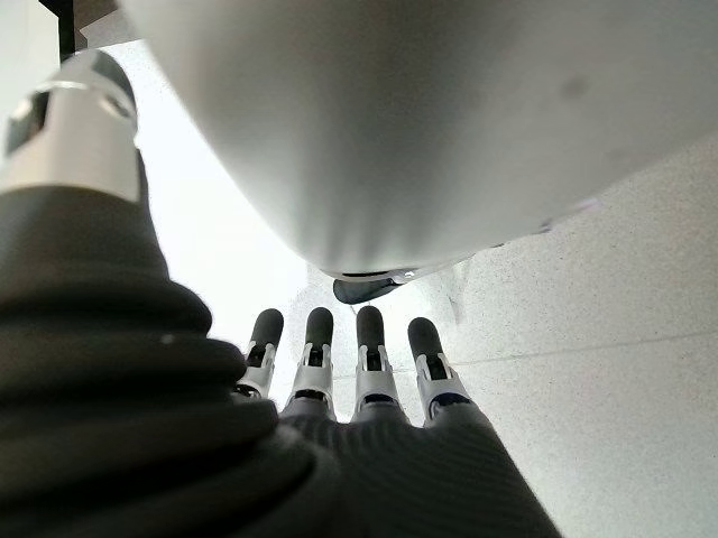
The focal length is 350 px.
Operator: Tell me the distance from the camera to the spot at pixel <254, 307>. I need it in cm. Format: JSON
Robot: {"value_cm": 62.6}
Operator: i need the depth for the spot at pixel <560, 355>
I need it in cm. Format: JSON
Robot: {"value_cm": 59.9}
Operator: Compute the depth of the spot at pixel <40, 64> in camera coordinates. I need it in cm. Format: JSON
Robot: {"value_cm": 55.7}
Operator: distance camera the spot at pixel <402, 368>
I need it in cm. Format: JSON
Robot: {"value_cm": 60.8}
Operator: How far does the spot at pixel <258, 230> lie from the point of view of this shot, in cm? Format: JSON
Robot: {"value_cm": 63.9}
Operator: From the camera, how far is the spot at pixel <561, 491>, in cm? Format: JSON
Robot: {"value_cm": 57.8}
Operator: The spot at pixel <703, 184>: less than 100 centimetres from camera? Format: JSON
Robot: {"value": true}
